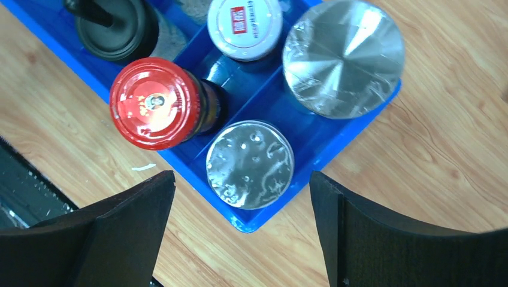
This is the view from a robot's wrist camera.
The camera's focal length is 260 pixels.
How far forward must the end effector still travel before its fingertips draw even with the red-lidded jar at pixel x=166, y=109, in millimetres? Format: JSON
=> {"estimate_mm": 52}
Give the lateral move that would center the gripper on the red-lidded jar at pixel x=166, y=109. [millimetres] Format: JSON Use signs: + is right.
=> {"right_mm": -53}
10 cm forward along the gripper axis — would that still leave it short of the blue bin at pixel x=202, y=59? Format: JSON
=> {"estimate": true}
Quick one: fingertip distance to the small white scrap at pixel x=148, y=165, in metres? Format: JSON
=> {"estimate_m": 0.228}
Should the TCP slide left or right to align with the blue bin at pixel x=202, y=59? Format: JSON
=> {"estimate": "left"}
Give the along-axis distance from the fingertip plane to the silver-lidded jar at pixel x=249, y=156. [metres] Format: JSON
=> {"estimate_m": 0.015}
